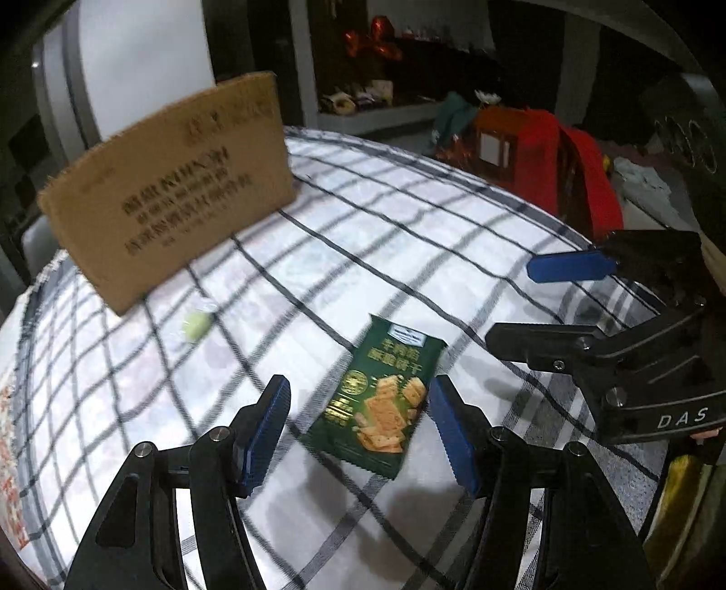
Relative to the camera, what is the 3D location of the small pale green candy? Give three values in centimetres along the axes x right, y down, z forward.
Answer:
(-11.8, 1.0, 18.0)
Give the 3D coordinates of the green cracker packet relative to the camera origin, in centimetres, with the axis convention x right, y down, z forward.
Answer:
(0.4, 5.9, 13.2)
